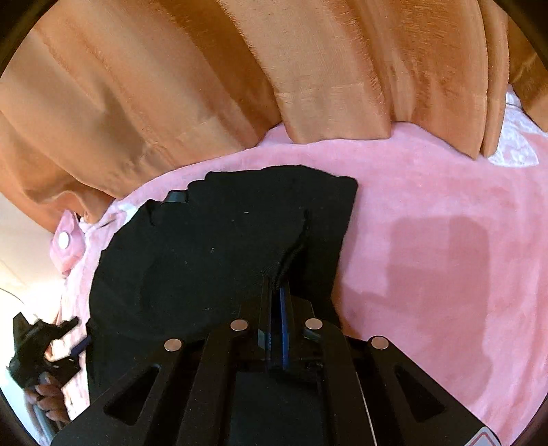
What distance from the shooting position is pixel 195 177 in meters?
0.263

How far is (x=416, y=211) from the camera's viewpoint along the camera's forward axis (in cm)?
13.6

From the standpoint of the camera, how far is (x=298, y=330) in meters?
0.077

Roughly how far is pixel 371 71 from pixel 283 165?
131 mm

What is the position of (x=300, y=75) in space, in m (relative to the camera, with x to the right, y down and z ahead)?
(0.020, -0.134, 0.147)

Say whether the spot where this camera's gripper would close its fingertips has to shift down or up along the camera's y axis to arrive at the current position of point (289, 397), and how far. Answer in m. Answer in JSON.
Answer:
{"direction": "down", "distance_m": 0.071}

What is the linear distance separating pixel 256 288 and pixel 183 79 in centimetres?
21.7

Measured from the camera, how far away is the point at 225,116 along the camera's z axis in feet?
0.708

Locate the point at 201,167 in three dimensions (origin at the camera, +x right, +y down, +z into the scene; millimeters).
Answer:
(-101, -85, 264)

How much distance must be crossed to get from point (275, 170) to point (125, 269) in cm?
24.5

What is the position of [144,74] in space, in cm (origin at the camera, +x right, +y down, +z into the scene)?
(-14.3, -16.8, 14.7)

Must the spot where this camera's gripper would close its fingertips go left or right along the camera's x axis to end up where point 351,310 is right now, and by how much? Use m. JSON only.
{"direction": "right", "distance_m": 0.048}

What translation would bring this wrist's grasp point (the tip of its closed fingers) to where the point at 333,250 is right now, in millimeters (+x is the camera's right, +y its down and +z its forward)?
(39, -22, 18)

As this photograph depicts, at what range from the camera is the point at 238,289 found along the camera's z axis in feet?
0.535

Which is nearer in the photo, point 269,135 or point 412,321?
point 412,321

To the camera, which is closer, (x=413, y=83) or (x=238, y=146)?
(x=413, y=83)

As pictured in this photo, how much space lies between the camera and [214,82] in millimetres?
182

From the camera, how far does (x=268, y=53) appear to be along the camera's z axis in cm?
13.0

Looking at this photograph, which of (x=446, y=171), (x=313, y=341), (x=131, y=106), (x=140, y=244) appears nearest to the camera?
(x=313, y=341)

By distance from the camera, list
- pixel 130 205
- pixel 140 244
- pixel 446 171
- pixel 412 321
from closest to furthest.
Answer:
1. pixel 412 321
2. pixel 446 171
3. pixel 140 244
4. pixel 130 205

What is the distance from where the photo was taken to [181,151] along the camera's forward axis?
0.254m

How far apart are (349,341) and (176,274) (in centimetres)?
18.2

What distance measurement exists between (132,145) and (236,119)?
0.167 m

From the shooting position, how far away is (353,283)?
132 mm

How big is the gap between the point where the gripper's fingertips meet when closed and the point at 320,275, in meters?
0.032

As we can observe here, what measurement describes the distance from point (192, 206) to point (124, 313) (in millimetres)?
165

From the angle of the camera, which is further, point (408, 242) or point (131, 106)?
point (131, 106)
